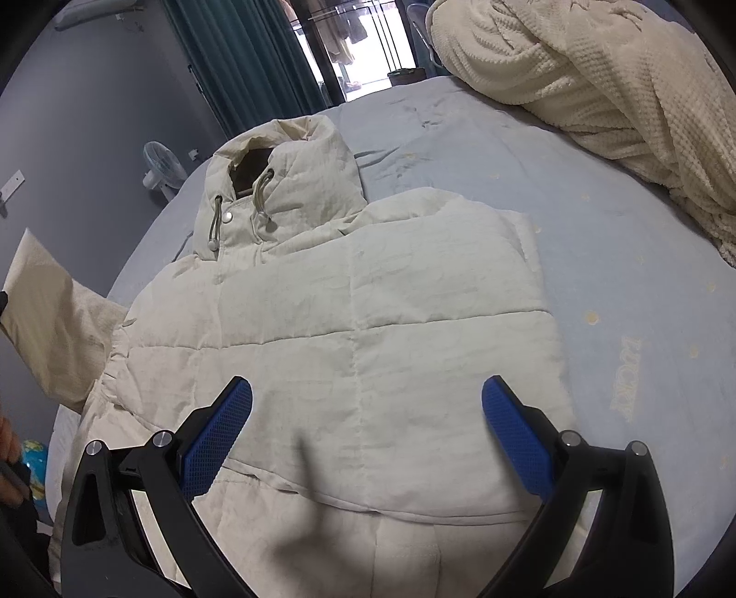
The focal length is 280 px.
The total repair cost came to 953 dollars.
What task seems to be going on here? Someone seems to be folding or arranging a piece of clothing with a gripper.
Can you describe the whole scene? The view is of a bedroom, where a light-colored padded garment lies on a bed with a pale bluish-grey sheet and a bunched-up cream blanket. Black gripper fingers with blue pads reach in from the bottom edge. In the background are a grey wall, a small fan, a teal curtain and a bright doorway with clothes hanging beyond it.
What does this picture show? A cream padded jacket is spread out on a bed, with two blue-padded gripper fingers in front of it.
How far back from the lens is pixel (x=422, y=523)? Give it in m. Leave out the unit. 0.114
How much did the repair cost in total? The repair cost 953 dollars in total.
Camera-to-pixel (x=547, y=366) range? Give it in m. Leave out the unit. 0.121
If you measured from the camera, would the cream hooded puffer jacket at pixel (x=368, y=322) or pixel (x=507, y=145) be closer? cream hooded puffer jacket at pixel (x=368, y=322)
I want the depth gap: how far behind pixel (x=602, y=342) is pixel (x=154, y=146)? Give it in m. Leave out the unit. 1.038
